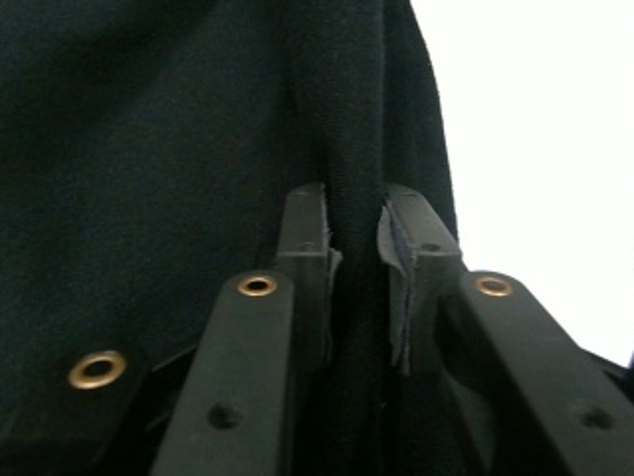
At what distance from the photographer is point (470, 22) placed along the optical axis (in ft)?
0.49

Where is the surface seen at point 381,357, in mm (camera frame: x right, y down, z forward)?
(14, 26, 94)

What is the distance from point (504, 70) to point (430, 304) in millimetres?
105

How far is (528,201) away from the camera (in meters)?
0.13

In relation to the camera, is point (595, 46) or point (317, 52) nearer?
point (317, 52)

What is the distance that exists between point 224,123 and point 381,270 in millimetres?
60

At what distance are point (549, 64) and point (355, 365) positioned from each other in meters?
0.13

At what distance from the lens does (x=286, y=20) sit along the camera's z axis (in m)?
0.13

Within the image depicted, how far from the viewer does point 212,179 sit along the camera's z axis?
11.5cm

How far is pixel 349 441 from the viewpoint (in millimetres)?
91

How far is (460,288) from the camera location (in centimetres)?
7.1

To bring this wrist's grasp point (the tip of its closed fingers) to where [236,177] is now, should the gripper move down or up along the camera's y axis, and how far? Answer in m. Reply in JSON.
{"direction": "up", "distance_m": 0.023}

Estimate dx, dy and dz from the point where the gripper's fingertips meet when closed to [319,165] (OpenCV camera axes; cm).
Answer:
(-1.0, -2.6, 0.1)

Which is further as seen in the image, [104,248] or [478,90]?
[478,90]

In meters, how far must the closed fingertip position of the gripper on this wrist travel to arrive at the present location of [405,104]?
0.05

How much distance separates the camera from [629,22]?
0.506ft

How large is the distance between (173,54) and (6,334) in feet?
0.28

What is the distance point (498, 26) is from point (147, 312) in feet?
0.49

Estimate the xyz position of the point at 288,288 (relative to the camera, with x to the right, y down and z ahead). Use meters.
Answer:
(-0.005, 0.009, 0.073)

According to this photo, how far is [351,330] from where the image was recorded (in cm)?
9.4

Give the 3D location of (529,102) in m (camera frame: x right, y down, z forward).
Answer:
(0.071, -0.045, 0.142)

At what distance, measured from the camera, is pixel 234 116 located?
12.0cm

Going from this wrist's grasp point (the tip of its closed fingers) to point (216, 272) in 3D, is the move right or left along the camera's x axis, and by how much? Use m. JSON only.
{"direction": "left", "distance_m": 0.037}

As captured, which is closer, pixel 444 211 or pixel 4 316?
pixel 4 316
